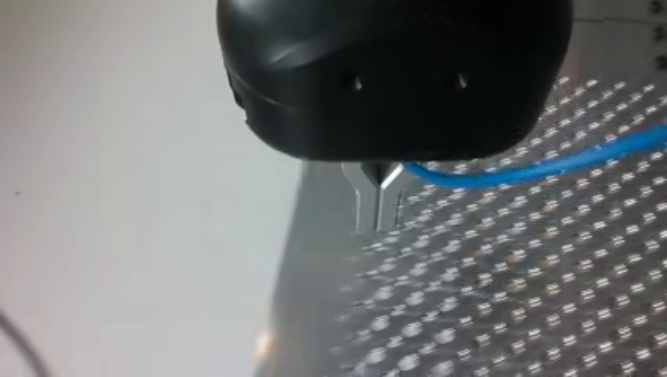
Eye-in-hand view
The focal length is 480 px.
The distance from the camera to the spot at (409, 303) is 0.304 m.
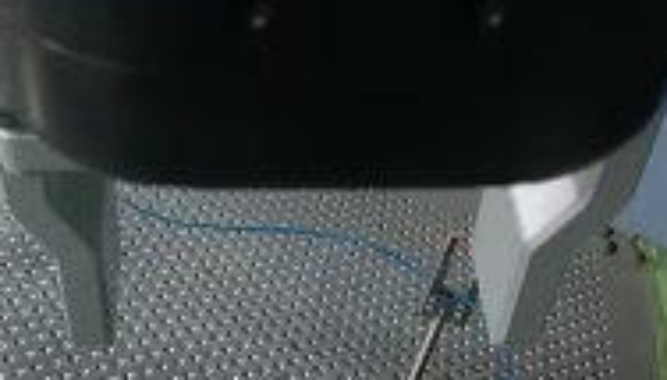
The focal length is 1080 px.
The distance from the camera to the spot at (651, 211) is 1.278 m.
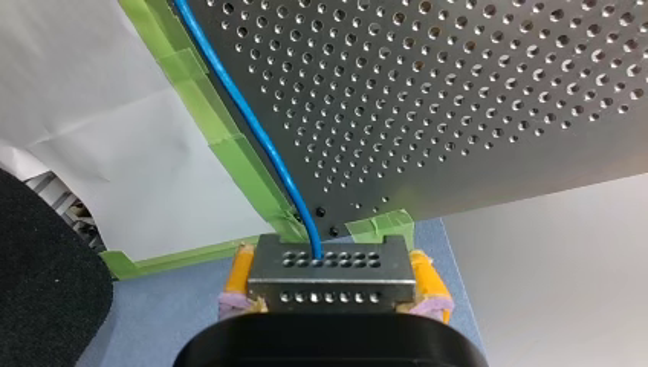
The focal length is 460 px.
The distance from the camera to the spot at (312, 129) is 0.421 m.
